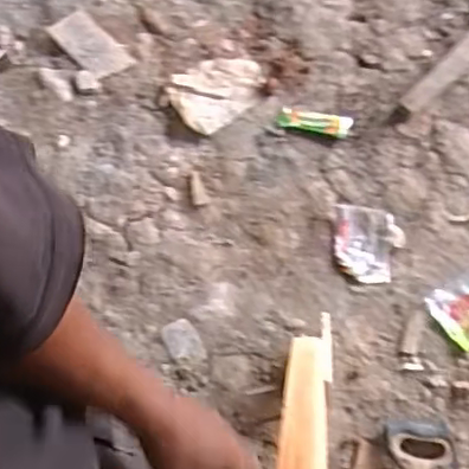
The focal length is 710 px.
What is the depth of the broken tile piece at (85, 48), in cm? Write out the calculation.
Edge pixels: (63, 17), (119, 73)
Physical size ≈ 18.2 cm
Apparent size = √((119 − 63)² + (73 − 17)²) = 79 px
Depth = focal length × physical size / apparent size = 710 × 18.2 / 79 = 163.6 cm
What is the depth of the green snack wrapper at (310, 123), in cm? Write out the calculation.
Edge pixels: (276, 117), (351, 129)
Physical size ≈ 16.5 cm
Apparent size = √((351 − 276)² + (129 − 117)²) = 76 px
Depth = focal length × physical size / apparent size = 710 × 16.5 / 76 = 154.1 cm
